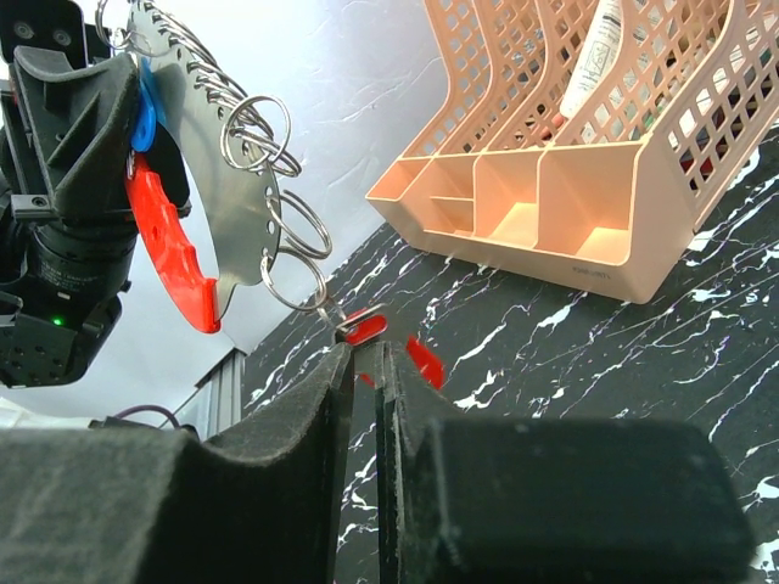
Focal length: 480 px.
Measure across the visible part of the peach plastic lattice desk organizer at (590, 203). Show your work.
Physical size ≈ 33.7 cm
Edge pixels: (405, 151), (751, 151)
Apparent size = 751 − 405 = 346 px
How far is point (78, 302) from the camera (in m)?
0.313
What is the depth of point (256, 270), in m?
0.171
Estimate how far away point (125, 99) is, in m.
0.183
